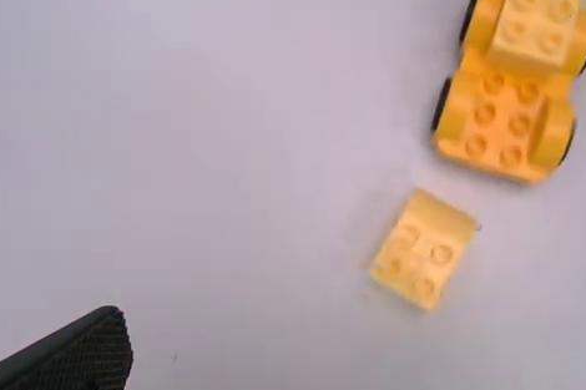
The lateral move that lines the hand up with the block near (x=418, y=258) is 0.024 m to the right.
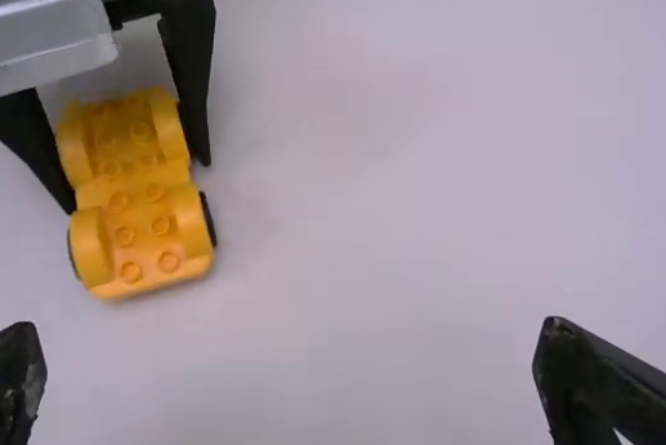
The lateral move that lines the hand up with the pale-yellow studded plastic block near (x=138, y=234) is 0.065 m to the left.
